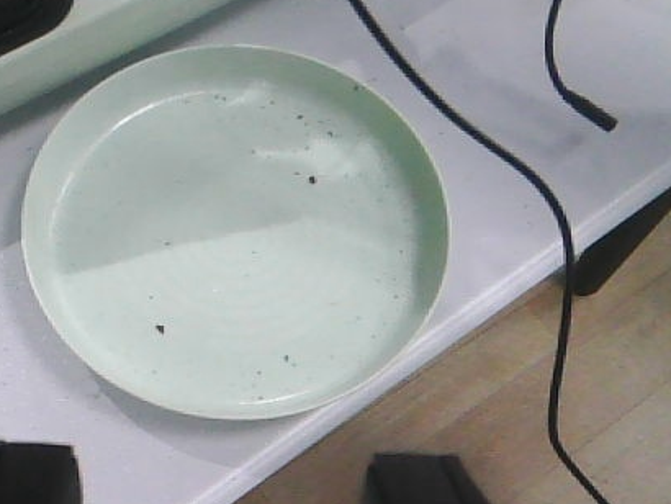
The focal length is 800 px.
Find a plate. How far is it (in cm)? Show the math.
Position in the image: (234, 215)
Opposite edges: (23, 232), (447, 232)
Apparent size = 447 - 23 = 424 px
True size ≈ 18.4 cm
Distance = focal length × true size / apparent size = 800 × 18.4 / 424 = 34.7 cm
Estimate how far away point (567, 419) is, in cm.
110.9
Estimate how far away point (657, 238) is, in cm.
122.5
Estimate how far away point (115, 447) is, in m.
0.327
